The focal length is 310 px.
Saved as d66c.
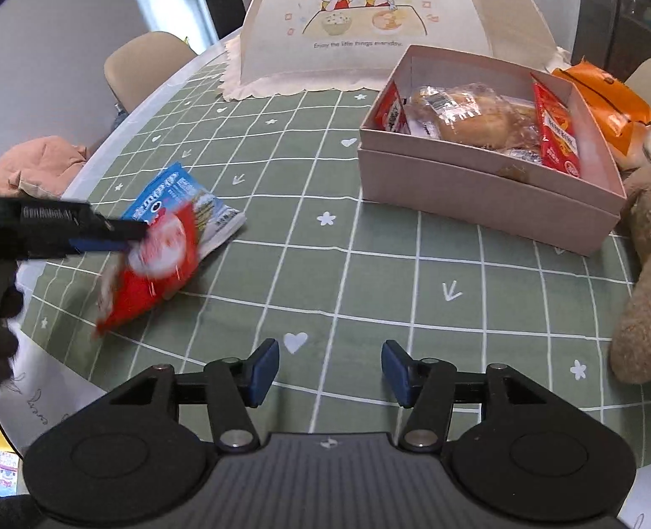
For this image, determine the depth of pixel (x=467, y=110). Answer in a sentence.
The distance from the camera to pixel (x=467, y=110) is 0.222 metres.
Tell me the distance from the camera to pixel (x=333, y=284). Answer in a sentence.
The range from the camera to pixel (x=333, y=284) is 0.211 metres.
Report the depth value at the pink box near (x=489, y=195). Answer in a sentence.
The pink box near (x=489, y=195) is at a depth of 0.191 metres.
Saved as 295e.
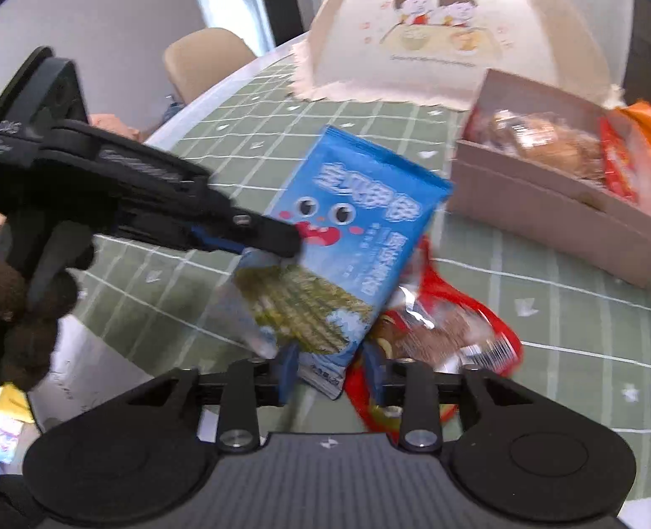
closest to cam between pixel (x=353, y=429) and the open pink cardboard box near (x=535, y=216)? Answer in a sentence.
Weighing pixel (x=353, y=429) against the open pink cardboard box near (x=535, y=216) for camera distance, the nearer is pixel (x=353, y=429).
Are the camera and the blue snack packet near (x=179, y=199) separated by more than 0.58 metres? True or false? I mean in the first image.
false
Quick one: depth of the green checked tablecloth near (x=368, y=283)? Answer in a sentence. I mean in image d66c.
The green checked tablecloth near (x=368, y=283) has a depth from the camera of 0.207 metres.
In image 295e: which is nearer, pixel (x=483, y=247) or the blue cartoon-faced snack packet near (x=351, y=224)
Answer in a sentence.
Of pixel (x=483, y=247) and the blue cartoon-faced snack packet near (x=351, y=224), nearest the camera position is the blue cartoon-faced snack packet near (x=351, y=224).
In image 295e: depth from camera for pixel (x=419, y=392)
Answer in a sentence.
The picture puts pixel (x=419, y=392) at a depth of 0.074 metres.
